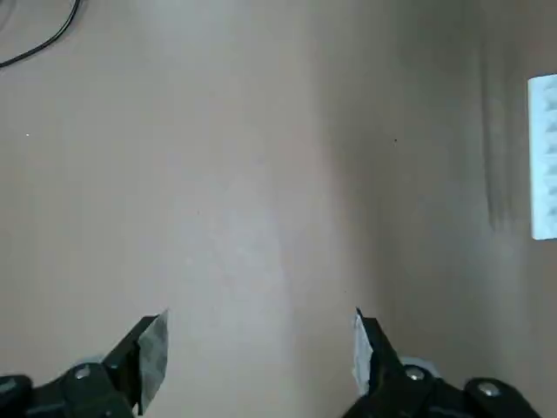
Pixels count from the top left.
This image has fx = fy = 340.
hey which is further back, point [462, 64] or point [375, 368]
Point [462, 64].
Could you estimate how far the rack at [543, 157] is from the camera (millimetres)? Roughly is fine.
About 455 mm.
What's the depth to point [446, 22] (millimetres)? Roughly is fine.
About 442 mm.
Estimate how far from the lens point [52, 397] is. Report lengths in millimetres. Roughly is fine.
About 93 mm.
Compute the depth of point [321, 190] in camera coordinates. Report lengths in millimetres. Roughly is fine.
About 484 mm.
